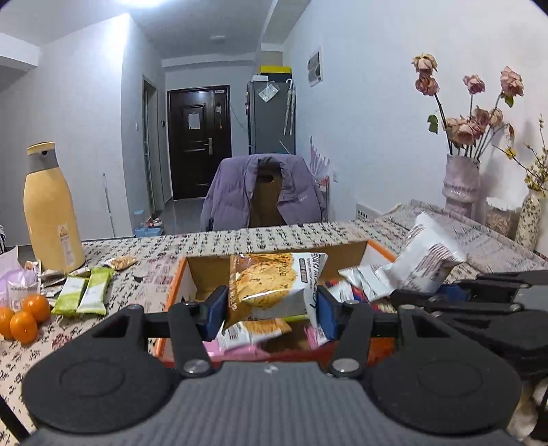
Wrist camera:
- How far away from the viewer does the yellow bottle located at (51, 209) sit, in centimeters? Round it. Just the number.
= 40
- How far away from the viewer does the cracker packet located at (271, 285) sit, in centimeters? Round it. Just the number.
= 14
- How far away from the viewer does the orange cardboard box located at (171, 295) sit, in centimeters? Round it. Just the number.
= 29
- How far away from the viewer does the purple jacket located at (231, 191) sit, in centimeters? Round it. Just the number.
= 121
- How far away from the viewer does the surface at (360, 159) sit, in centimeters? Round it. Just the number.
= 157
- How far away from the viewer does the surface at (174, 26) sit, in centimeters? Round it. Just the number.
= 242
